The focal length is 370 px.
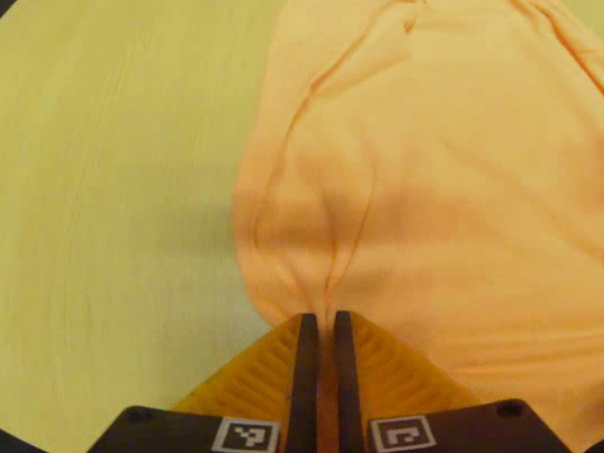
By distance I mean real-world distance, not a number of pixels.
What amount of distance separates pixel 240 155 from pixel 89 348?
14.6 cm

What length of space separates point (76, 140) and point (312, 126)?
15.9 centimetres

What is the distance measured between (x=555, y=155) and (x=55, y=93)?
0.361 m

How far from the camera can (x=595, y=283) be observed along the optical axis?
5.65 inches

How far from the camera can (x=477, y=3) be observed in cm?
21.8

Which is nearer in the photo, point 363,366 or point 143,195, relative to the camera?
point 363,366

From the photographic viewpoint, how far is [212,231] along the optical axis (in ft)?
0.567

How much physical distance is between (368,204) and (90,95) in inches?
8.46

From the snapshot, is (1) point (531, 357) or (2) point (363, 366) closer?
(2) point (363, 366)

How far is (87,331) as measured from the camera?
158 mm

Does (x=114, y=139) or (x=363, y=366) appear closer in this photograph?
(x=363, y=366)

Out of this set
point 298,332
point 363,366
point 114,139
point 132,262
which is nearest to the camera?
point 363,366

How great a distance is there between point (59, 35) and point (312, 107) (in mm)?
299

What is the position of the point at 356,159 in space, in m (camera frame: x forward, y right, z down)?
(0.175, 0.028, -0.038)

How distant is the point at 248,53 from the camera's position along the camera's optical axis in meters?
0.214

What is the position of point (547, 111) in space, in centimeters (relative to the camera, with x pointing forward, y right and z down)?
(17.9, 15.7, -7.6)

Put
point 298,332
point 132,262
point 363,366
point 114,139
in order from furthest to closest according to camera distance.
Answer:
1. point 114,139
2. point 132,262
3. point 298,332
4. point 363,366

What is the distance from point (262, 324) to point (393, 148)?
11.7 centimetres

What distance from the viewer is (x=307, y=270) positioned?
6.32 inches

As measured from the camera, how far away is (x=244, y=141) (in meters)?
0.189

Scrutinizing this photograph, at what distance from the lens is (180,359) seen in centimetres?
15.3

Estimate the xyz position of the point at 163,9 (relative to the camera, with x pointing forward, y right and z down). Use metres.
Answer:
(0.246, -0.130, -0.210)

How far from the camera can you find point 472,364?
13.8cm
